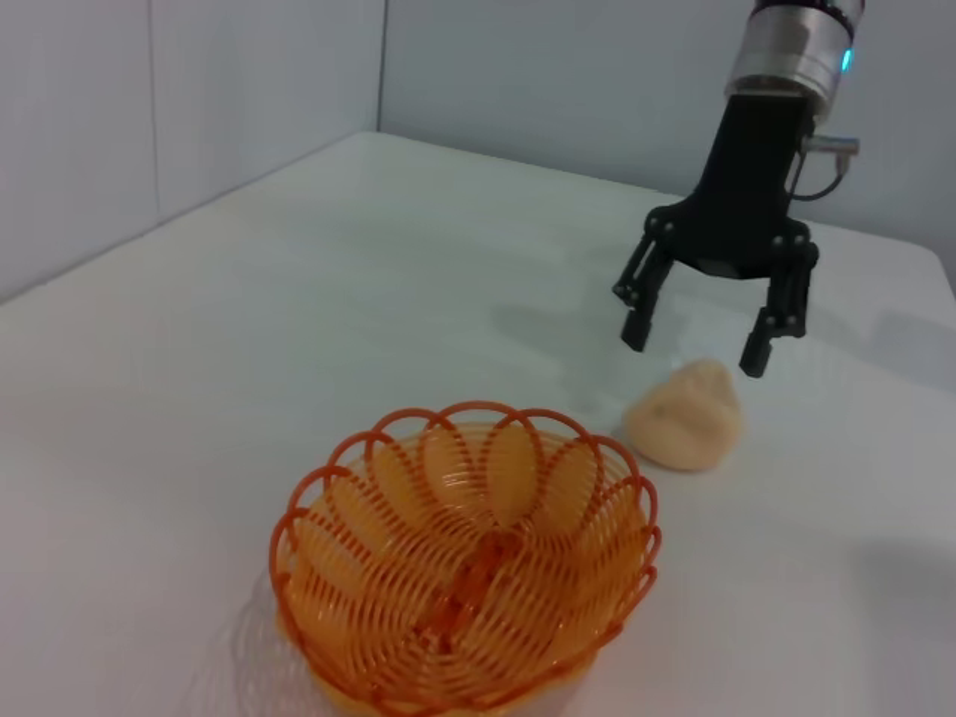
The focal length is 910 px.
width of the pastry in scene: 59mm
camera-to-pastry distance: 476mm
